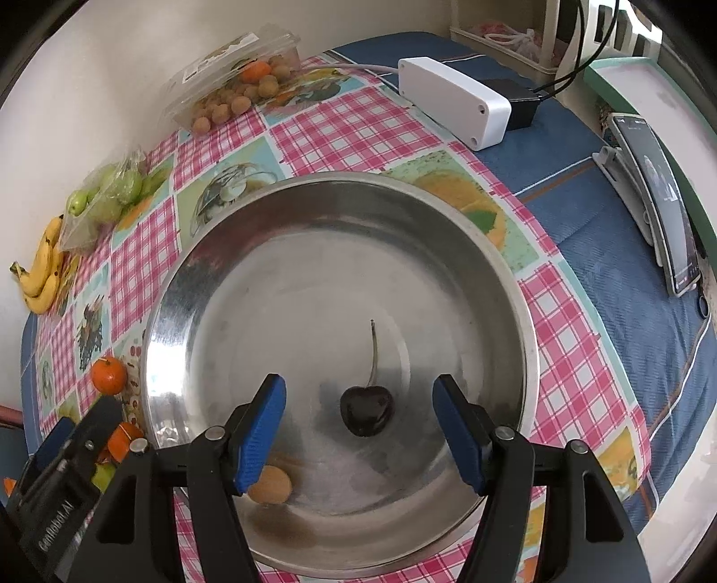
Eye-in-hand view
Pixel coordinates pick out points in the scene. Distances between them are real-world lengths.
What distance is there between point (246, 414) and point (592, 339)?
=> 7.5 inches
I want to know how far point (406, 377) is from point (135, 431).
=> 8.4 inches
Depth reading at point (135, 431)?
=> 5.9 inches
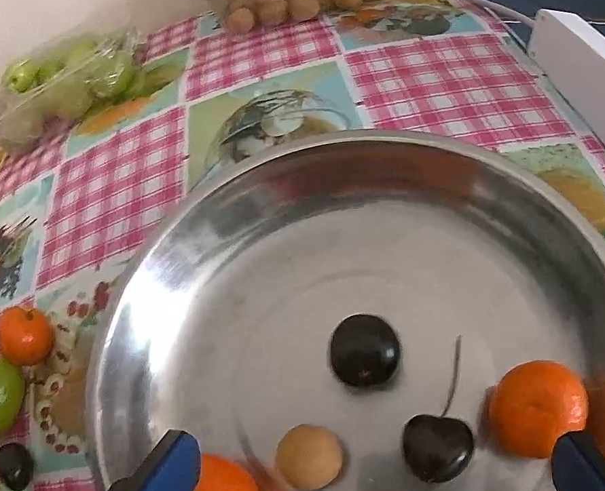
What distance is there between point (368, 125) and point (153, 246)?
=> 5.6 inches
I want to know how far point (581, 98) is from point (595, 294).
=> 6.0 inches
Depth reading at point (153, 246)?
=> 7.4 inches
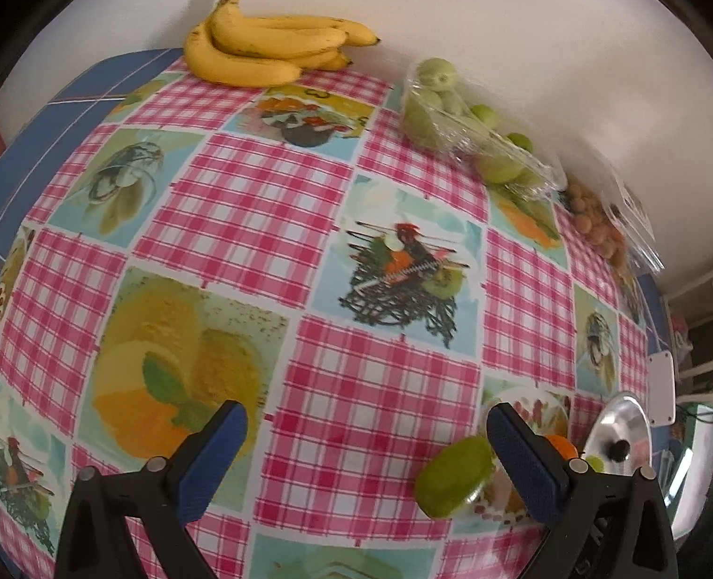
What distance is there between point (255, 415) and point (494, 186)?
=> 11.3 inches
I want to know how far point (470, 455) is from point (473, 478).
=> 0.5 inches
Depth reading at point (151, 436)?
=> 4.4 inches
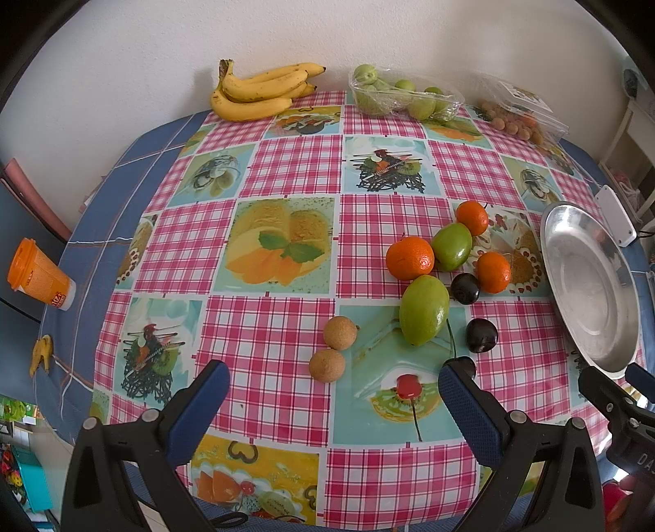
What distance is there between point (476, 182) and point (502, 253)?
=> 4.3 inches
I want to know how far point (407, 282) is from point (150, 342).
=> 10.2 inches
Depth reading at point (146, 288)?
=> 9.2 inches
